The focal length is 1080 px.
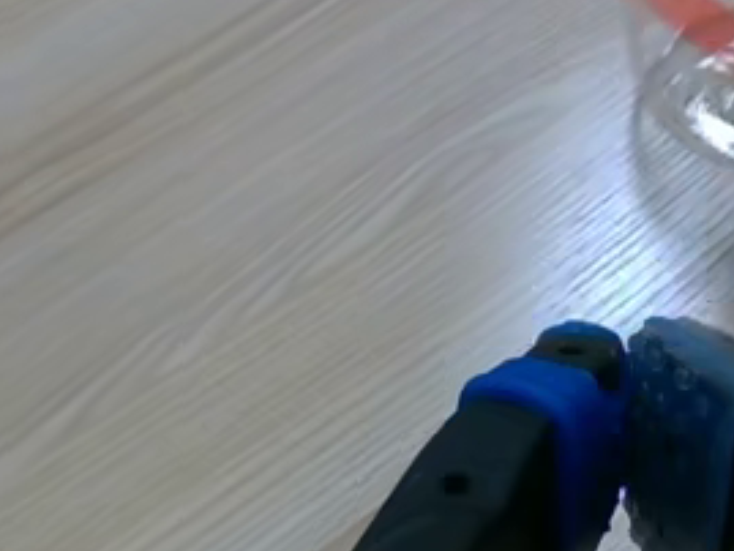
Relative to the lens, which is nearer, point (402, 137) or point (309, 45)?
point (402, 137)

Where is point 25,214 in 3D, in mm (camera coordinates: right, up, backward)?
(-111, 20, -377)

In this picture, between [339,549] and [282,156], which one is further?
[282,156]

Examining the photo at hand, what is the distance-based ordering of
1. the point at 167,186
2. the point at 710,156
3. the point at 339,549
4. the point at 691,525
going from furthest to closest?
1. the point at 167,186
2. the point at 710,156
3. the point at 339,549
4. the point at 691,525

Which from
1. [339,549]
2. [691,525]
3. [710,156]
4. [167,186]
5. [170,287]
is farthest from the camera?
[167,186]

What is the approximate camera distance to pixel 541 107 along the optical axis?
0.354 m

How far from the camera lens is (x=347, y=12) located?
0.401 meters

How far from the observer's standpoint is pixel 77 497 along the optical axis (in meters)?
0.310

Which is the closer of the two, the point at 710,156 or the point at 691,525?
the point at 691,525

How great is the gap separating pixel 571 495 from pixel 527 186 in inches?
9.24

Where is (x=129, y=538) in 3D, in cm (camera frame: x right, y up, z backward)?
(-6.3, -7.1, -29.9)

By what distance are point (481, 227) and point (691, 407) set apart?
0.746 ft

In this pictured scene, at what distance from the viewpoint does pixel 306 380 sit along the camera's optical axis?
12.41 inches

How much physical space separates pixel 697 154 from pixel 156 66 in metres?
0.197

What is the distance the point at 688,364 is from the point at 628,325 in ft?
0.641

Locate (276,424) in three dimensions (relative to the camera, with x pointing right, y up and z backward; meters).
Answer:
(-0.025, -0.042, -0.309)

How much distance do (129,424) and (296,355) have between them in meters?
0.051

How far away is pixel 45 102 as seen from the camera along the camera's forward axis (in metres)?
0.407

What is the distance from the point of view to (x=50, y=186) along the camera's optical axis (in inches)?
15.05

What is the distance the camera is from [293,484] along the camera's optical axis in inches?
11.68

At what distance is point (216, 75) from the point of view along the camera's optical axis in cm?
39.6

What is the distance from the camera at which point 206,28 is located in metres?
0.412

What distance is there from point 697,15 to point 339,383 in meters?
0.144
